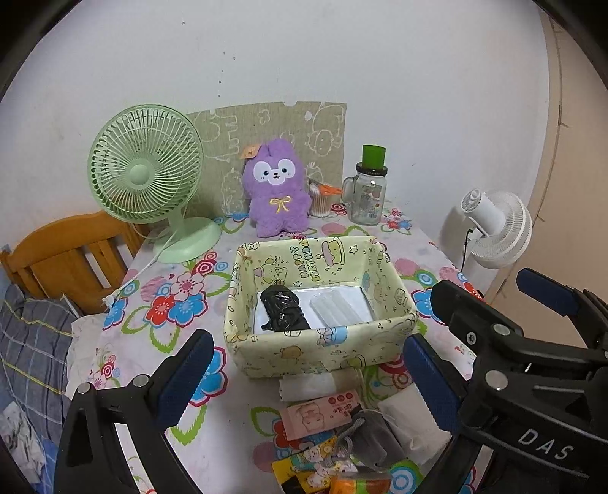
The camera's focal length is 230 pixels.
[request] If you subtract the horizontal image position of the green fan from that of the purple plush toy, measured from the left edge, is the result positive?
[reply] Yes.
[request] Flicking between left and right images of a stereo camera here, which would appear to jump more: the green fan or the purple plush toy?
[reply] The green fan.
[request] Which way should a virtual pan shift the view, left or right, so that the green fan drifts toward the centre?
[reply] Left.
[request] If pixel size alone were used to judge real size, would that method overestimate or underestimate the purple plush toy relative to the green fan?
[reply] Underestimate.
